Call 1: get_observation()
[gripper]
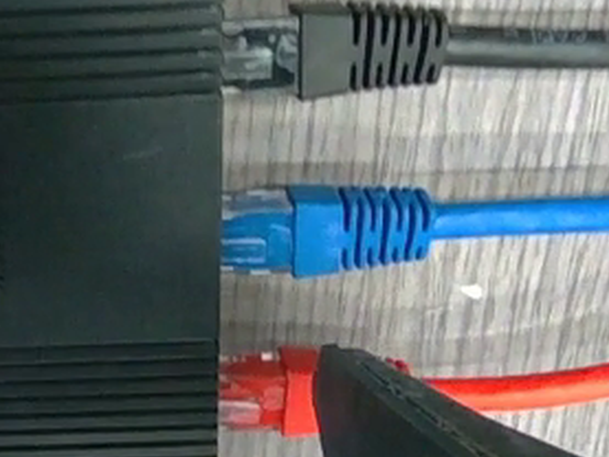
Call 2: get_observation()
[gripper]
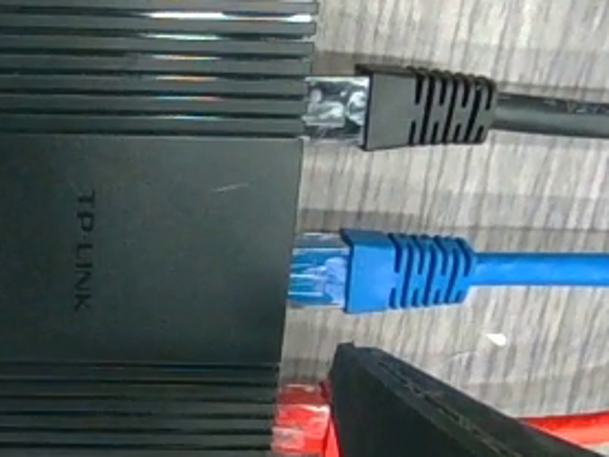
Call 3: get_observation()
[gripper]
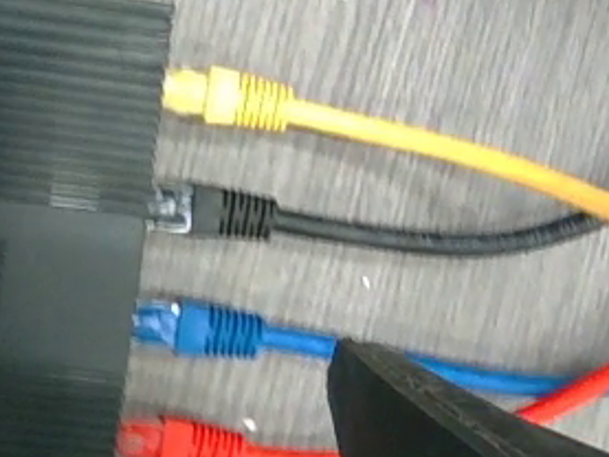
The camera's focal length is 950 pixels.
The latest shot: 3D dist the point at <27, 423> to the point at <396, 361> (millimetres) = 112
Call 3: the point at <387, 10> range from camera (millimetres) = 267
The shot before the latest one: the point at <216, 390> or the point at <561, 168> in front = point at <216, 390>
